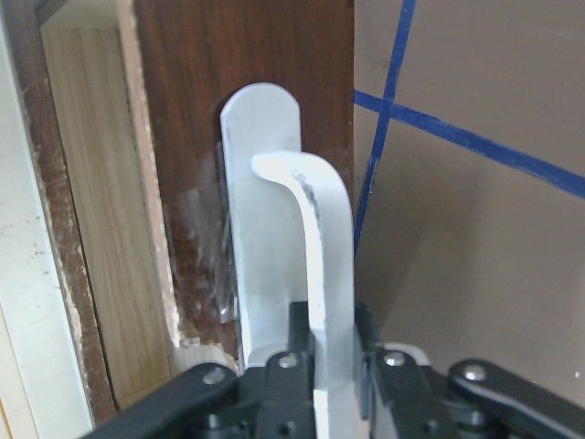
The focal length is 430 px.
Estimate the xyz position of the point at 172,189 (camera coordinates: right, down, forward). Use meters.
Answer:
(-0.036, -0.008, 0.123)

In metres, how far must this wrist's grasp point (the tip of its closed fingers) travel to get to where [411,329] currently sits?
0.179

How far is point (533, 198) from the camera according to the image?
0.739 ft

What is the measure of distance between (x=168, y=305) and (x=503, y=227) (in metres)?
0.192

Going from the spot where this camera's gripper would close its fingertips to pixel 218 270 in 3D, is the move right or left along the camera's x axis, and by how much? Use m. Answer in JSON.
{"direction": "left", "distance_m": 0.037}

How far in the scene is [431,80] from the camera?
257 mm

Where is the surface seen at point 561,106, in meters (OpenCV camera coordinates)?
(0.126, -0.054, 0.205)

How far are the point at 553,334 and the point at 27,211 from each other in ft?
0.922

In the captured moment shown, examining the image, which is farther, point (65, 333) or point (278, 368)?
point (65, 333)

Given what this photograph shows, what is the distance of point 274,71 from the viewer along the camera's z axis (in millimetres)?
137

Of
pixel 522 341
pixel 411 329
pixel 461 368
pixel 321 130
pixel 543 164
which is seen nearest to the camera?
pixel 461 368

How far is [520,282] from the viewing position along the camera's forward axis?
0.241 metres

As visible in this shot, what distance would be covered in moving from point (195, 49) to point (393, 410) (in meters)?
0.104

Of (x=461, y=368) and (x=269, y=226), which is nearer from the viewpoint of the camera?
(x=461, y=368)

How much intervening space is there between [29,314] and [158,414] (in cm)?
17.1

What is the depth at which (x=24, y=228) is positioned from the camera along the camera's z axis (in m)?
0.209

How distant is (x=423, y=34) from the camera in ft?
0.836

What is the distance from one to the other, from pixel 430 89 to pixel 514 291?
129 mm

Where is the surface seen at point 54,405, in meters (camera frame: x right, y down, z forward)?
(-0.137, 0.105, 0.238)

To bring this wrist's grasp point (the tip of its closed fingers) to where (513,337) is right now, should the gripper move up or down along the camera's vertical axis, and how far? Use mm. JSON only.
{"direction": "down", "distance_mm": 32}

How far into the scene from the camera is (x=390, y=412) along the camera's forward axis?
88 millimetres

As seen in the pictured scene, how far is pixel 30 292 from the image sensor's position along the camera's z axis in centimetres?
21.8

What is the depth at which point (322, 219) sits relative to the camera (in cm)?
12.0

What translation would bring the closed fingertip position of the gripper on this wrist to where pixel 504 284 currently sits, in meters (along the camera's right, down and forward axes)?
(0.109, 0.001, 0.091)

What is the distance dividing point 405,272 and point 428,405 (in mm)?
230

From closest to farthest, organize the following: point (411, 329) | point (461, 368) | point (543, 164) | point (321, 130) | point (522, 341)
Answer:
point (461, 368) < point (321, 130) < point (543, 164) < point (522, 341) < point (411, 329)

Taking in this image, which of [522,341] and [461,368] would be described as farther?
[522,341]
